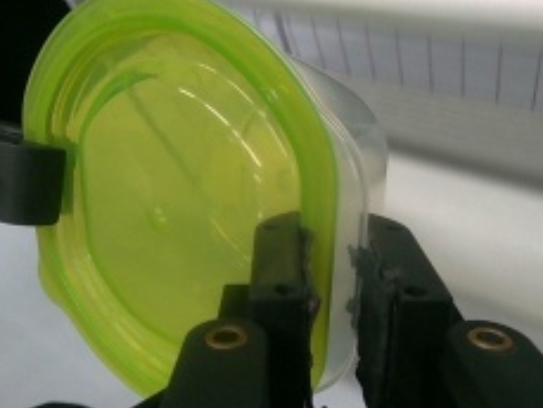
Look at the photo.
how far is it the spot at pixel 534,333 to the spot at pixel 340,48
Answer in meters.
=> 0.293 m.
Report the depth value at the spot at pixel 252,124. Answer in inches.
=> 4.5 in.
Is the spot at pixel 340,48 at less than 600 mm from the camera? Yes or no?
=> Yes.
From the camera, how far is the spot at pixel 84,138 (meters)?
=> 0.148 m.
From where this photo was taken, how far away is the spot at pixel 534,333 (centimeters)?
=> 28.6 cm.
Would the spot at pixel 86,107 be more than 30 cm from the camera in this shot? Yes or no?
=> No.
